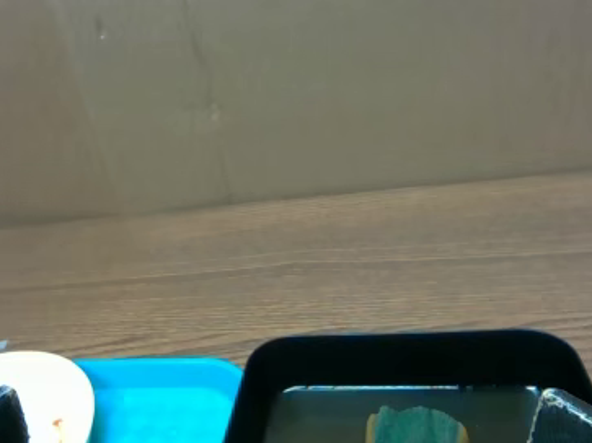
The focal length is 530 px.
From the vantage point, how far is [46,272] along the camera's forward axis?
1.860ft

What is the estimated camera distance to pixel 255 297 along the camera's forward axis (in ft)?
1.525

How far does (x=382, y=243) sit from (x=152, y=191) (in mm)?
310

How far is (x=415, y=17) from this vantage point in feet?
1.749

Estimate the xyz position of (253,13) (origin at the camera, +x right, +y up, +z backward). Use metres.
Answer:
(-0.044, 0.216, -0.547)

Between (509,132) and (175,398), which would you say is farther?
(509,132)

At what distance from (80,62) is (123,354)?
0.350 meters

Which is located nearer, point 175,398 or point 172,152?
point 175,398

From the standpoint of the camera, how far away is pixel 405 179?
621 millimetres

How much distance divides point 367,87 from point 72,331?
383 mm

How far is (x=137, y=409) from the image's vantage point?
35.6 cm

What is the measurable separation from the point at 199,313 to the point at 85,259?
0.202 meters

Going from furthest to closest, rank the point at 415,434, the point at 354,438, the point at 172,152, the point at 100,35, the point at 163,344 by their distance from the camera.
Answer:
the point at 172,152
the point at 100,35
the point at 163,344
the point at 354,438
the point at 415,434

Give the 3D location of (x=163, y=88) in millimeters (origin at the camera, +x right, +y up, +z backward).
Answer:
(-150, 151, -596)

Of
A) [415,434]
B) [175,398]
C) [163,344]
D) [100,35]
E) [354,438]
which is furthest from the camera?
[100,35]

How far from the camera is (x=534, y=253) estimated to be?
46.2 cm

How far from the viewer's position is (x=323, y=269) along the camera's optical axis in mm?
490

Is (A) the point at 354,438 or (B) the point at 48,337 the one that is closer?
(A) the point at 354,438

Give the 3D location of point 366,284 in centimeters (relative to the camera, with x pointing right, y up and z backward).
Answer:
(6.0, -5.4, -45.8)

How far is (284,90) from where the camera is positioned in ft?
1.915

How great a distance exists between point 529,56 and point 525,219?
0.549 feet

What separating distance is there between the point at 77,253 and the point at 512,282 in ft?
1.498

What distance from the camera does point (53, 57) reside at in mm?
590
